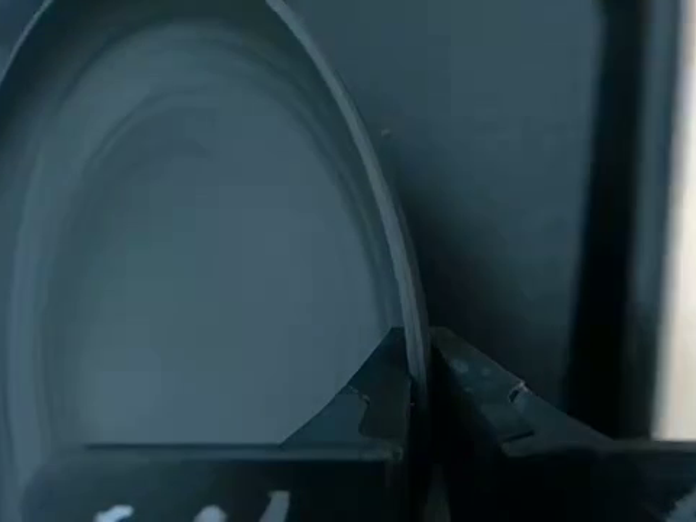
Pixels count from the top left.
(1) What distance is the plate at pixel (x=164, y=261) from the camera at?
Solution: 16.1 cm
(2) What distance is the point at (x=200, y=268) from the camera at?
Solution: 15.3 cm
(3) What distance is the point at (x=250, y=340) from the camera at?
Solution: 14.1 cm
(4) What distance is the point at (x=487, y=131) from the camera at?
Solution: 16.1 cm
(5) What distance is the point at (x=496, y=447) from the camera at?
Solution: 6.0 cm
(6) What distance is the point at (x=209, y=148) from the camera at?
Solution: 15.7 cm
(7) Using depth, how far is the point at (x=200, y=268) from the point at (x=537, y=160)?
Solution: 11.5 cm
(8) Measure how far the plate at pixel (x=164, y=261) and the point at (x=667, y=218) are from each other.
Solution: 15.9 cm
